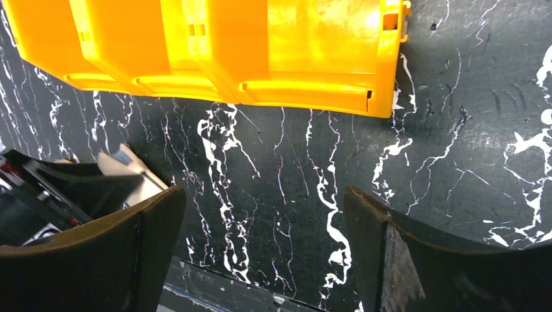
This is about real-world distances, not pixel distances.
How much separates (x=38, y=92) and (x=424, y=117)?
555mm

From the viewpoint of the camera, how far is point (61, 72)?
0.316 meters

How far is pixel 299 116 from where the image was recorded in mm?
253

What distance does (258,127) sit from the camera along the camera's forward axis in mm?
277

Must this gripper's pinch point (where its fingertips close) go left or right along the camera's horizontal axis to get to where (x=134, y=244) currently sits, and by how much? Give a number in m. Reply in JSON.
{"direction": "left", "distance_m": 0.040}

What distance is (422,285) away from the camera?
0.228ft

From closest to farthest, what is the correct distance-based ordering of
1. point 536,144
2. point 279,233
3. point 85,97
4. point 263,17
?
point 536,144 → point 263,17 → point 279,233 → point 85,97

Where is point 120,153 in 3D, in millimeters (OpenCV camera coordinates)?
(-218, -8, 393)

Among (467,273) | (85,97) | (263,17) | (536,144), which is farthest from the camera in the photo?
(85,97)

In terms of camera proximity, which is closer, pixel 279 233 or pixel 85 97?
pixel 279 233

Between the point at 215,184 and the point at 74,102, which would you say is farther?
the point at 74,102

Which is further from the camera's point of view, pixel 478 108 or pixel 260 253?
pixel 260 253

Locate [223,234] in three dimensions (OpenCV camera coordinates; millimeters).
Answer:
(-67, 95, 355)

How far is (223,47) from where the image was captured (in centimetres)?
19.1

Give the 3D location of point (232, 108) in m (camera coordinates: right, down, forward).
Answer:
(-0.044, -0.050, 0.284)

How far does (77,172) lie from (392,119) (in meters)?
0.389

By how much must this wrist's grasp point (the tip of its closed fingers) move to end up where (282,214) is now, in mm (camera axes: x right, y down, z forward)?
(14, 41, 151)

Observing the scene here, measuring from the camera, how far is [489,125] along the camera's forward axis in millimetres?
190

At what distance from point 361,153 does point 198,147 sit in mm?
183

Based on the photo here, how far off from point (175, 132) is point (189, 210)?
10.5 cm

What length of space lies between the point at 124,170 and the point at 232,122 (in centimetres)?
19.2

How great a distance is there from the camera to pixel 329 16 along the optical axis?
21.2 cm

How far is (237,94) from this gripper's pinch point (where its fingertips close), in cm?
10.3

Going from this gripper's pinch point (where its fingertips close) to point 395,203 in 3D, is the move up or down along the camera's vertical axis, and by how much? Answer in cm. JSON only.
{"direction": "down", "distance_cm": 2.0}

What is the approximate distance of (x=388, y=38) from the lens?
0.443 ft

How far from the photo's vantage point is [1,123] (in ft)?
1.816
